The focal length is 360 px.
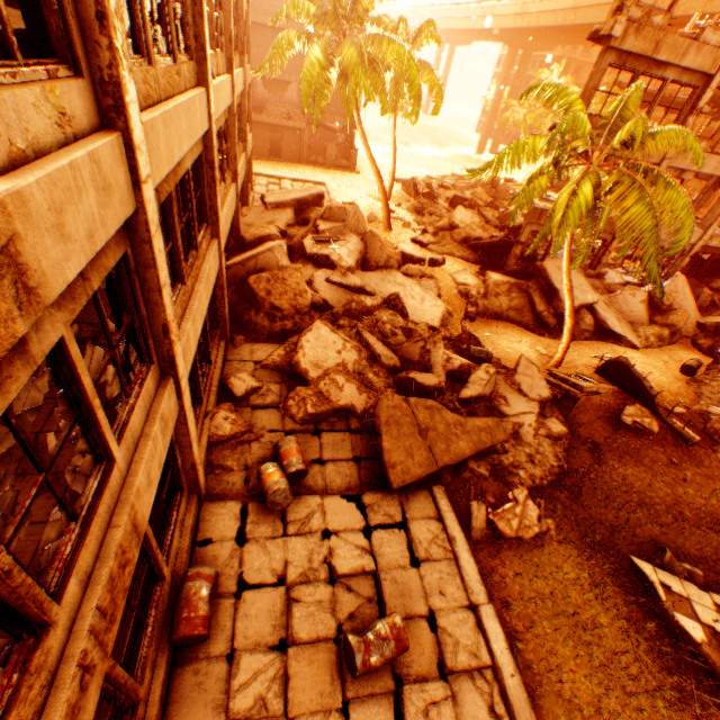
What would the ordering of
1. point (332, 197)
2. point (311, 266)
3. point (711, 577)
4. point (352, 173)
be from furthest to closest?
point (352, 173)
point (332, 197)
point (311, 266)
point (711, 577)

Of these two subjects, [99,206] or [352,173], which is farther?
[352,173]

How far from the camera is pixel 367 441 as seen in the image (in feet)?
30.5

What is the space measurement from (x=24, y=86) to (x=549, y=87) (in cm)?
1216

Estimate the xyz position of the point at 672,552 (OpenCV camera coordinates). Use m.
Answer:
(7.93, 4.90, 9.14)

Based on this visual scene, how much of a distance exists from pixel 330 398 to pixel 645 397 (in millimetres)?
11061

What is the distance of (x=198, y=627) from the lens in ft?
17.3

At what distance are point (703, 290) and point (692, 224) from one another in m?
11.4

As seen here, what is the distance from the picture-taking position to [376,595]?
650 cm

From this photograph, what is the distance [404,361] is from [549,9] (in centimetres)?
6283

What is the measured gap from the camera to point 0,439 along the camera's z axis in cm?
405

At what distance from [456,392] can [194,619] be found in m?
8.09

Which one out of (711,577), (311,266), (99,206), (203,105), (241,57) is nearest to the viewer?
(99,206)

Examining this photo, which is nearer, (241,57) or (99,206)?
(99,206)

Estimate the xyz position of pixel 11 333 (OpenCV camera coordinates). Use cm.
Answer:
(-188, -14, 195)

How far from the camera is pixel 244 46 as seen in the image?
1407 centimetres

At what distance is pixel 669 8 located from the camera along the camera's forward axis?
12.0m

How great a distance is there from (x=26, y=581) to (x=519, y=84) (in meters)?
84.1

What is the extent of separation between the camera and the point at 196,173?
774cm

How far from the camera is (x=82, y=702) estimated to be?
9.14ft

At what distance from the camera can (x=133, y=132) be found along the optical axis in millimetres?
3332

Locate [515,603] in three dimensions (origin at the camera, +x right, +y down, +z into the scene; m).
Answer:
(3.02, 4.71, 6.97)

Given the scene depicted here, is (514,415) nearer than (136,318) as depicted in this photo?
No
